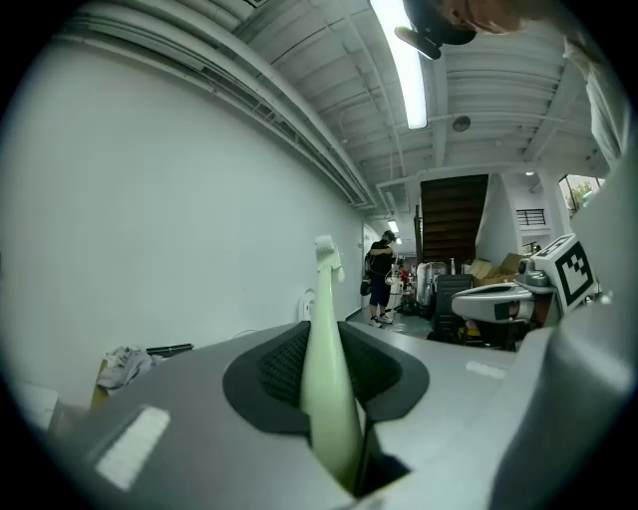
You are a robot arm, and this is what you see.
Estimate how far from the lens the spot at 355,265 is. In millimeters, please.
Looks like 2884 mm.
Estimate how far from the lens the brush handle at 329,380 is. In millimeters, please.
Looks like 70 mm.
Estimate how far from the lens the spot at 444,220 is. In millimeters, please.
Looks like 2420 mm.
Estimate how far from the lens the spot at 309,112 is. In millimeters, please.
Looks like 1017 mm.
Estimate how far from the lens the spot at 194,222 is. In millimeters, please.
Looks like 760 mm.
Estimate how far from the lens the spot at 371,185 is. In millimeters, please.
Looks like 2455 mm.
